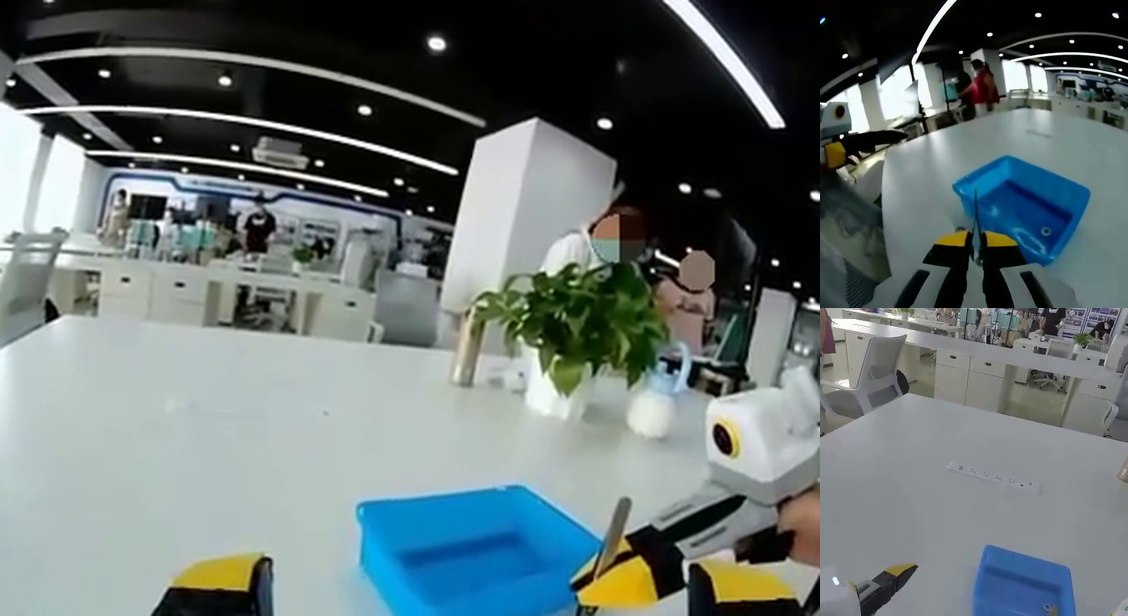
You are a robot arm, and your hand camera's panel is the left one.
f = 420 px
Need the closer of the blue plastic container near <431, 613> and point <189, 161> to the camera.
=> Pretty sure it's the blue plastic container near <431, 613>.
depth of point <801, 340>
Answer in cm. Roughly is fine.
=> Roughly 377 centimeters.
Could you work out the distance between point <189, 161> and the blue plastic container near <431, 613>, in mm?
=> It comes to 6086 millimeters.
